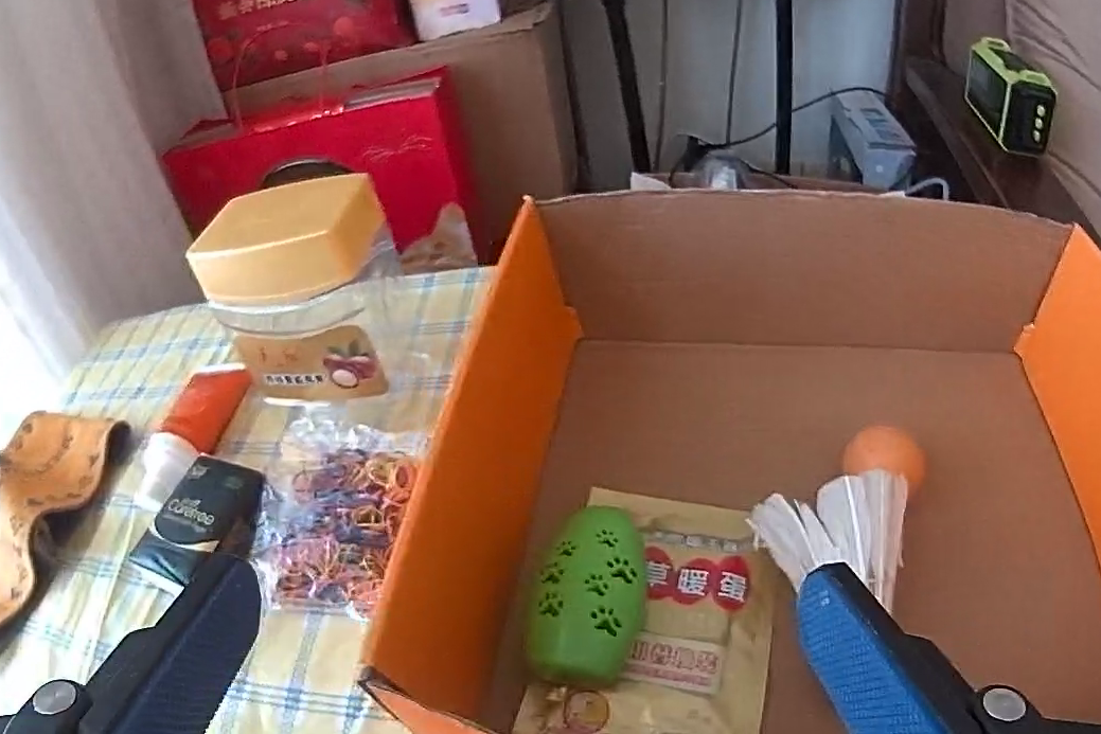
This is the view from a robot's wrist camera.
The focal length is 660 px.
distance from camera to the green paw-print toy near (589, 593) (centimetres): 22.4
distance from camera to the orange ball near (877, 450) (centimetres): 24.5
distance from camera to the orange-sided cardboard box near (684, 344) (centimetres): 35.7
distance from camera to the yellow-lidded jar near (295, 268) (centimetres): 27.6
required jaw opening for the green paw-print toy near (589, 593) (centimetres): 4.0
